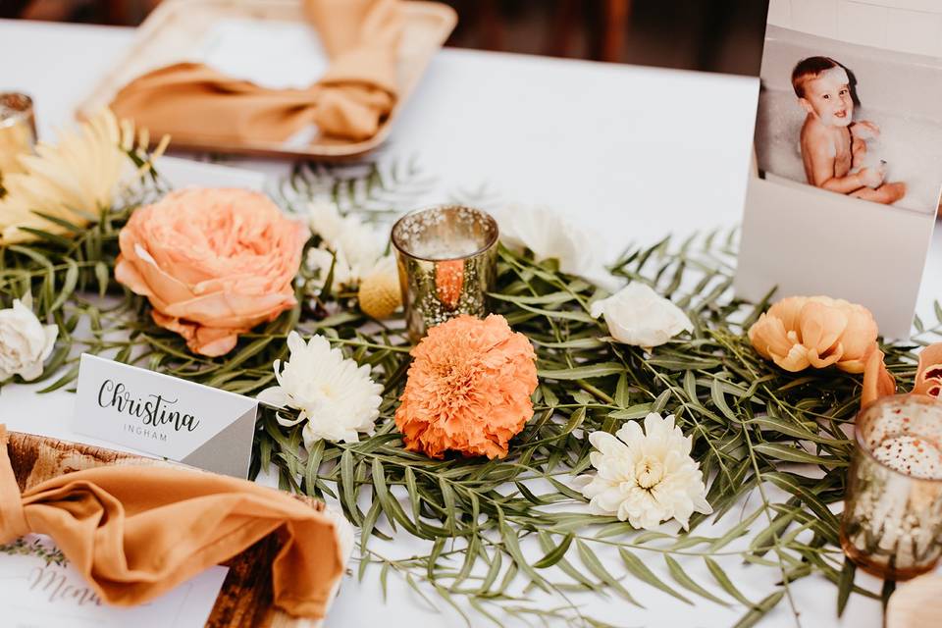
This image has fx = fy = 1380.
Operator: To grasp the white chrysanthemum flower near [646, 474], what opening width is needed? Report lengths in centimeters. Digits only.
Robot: 6.2
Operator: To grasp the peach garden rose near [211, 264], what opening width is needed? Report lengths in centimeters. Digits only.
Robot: 9.3
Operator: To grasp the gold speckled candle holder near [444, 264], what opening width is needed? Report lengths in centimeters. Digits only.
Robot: 5.2
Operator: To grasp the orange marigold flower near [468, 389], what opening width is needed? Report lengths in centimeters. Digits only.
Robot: 7.0
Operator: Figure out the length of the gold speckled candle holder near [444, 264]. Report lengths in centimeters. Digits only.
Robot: 7.3
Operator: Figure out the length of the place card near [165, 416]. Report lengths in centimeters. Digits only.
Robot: 8.8
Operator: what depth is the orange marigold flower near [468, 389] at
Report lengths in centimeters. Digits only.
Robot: 63.7
